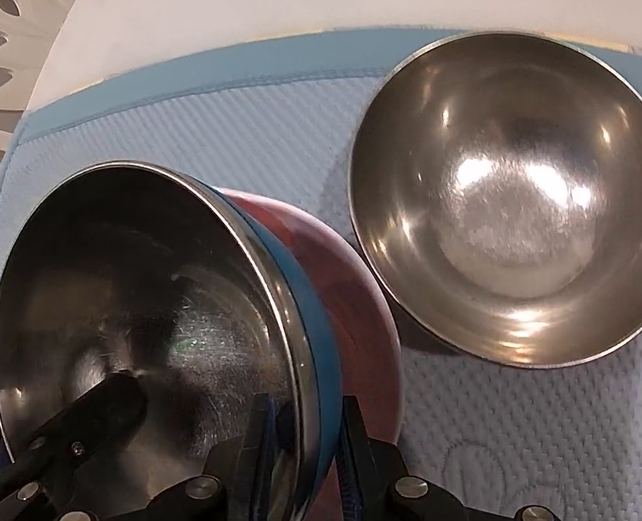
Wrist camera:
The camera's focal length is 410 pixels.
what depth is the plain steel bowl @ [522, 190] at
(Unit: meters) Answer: About 0.139 m
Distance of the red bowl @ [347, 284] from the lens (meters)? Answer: About 0.122 m
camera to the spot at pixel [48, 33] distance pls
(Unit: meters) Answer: About 0.396 m
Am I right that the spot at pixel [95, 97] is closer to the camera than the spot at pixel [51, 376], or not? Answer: No
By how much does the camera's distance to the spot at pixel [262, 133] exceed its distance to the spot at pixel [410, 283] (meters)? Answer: About 0.087 m
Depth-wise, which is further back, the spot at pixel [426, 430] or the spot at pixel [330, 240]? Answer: The spot at pixel [426, 430]
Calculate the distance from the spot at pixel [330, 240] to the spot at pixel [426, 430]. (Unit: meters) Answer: About 0.094 m
